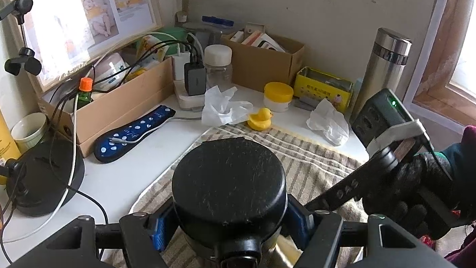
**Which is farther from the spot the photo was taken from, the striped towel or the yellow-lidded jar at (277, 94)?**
The yellow-lidded jar.

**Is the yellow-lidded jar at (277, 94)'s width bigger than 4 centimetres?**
Yes.

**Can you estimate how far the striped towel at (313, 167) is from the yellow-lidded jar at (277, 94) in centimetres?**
About 20.0 centimetres.

